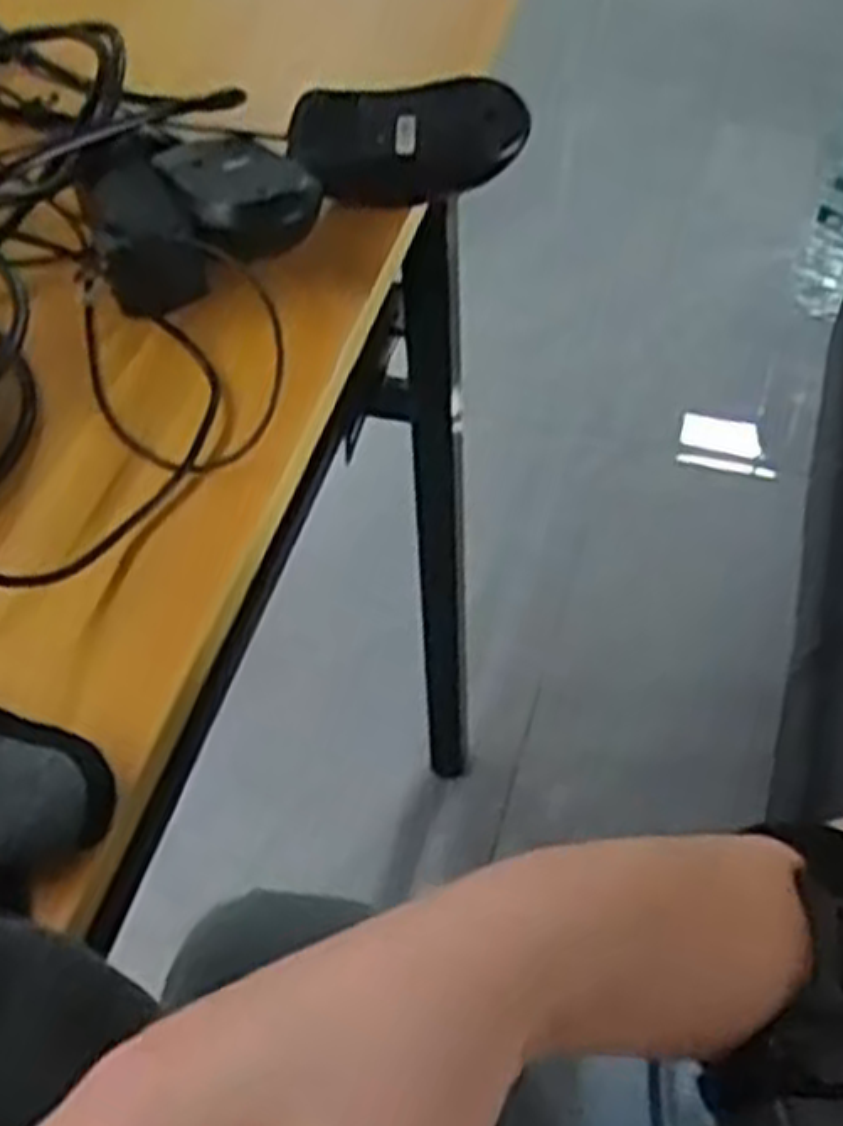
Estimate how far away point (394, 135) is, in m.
0.593
